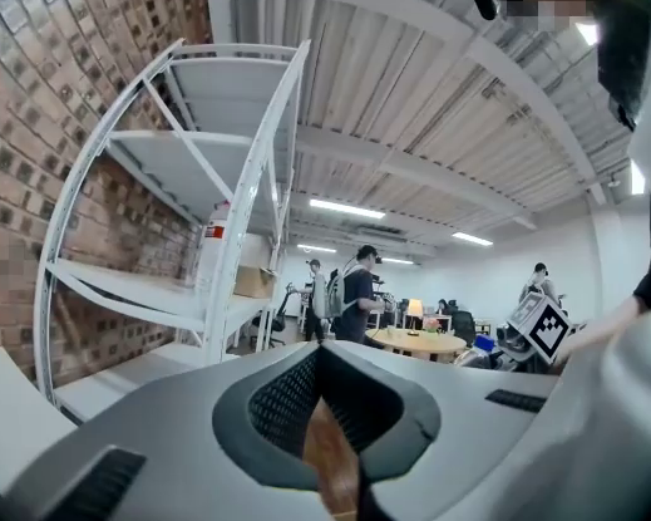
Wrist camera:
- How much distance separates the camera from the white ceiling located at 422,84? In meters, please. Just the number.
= 1.241
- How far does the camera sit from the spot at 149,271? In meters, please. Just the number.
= 0.791
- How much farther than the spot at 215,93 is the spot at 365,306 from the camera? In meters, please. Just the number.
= 0.888
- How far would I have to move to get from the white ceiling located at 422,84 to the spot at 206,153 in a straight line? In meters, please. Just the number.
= 2.018
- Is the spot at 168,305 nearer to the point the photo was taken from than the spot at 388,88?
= Yep
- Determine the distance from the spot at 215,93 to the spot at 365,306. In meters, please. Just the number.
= 1.659
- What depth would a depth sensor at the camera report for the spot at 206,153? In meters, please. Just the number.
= 0.449
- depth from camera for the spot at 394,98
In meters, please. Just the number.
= 1.469
